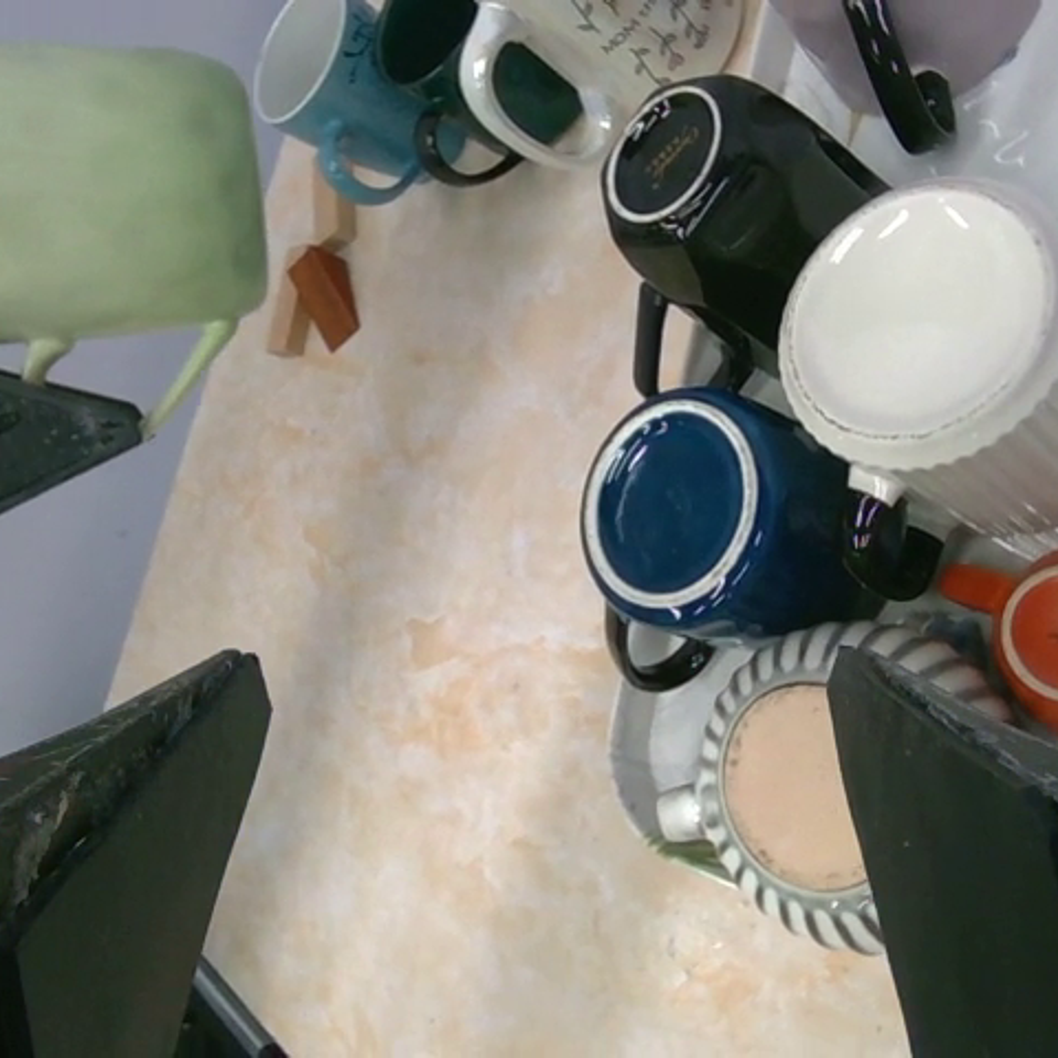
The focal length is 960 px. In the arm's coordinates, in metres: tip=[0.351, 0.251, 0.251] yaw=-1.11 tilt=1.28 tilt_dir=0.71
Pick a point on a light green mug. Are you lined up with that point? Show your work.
Light green mug: pixel (80, 144)
Where the gripper would land, going straight down: (981, 765)
Gap right in the picture ≈ -0.148 m
Gap up in the picture ≈ 0.160 m
Picture right, in the arm's axes = (cos(yaw), sin(yaw)) = (cos(-1.11), sin(-1.11)) = (0.445, -0.896)
Picture up, in the arm's axes = (-sin(yaw), cos(yaw)) = (0.896, 0.445)
Move = gap right × picture right + gap up × picture up = -0.148 × (0.445, -0.896) + 0.160 × (0.896, 0.445) = (0.078, 0.204) m
Goal = tip + move = (0.351, 0.251) + (0.078, 0.204) = (0.429, 0.455) m
Distance to move = √(0.078² + 0.204²) = 0.218 m
Lined up (within 0.02 m)? 0.218 ≥ 0.02, so no
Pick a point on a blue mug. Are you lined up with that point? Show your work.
Blue mug: pixel (327, 98)
Where the gripper would land, going straight down: (981, 765)
Gap right in the picture ≈ -0.256 m
Gap up in the picture ≈ 0.348 m
Picture right, in the arm's axes = (cos(yaw), sin(yaw)) = (cos(-1.11), sin(-1.11)) = (0.445, -0.896)
Picture up, in the arm's axes = (-sin(yaw), cos(yaw)) = (0.896, 0.445)
Move = gap right × picture right + gap up × picture up = -0.256 × (0.445, -0.896) + 0.348 × (0.896, 0.445) = (0.198, 0.384) m
Goal = tip + move = (0.351, 0.251) + (0.198, 0.384) = (0.549, 0.635) m
Distance to move = √(0.198² + 0.384²) = 0.432 m
Lined up (within 0.02 m)? 0.432 ≥ 0.02, so no
